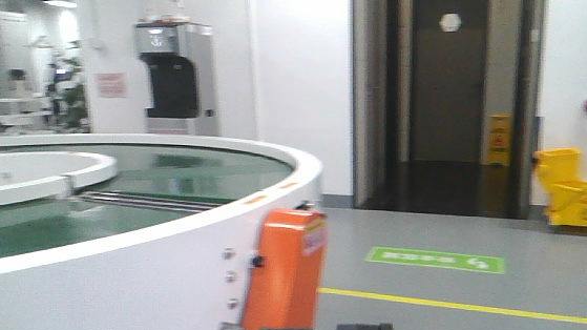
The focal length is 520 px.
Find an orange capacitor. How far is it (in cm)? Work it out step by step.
Position in the image: (292, 241)
Endpoints: (252, 274), (317, 285)
Size in pixels = √((317 − 252)² + (285 − 274)²) = 66 px
Actual size ≈ 12.5 cm
Distance = focal length × actual size ÷ size in pixels = 520 × 12.5 ÷ 66 = 98.5 cm
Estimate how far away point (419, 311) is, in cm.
238.8
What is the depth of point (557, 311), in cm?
238.1
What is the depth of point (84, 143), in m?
2.075
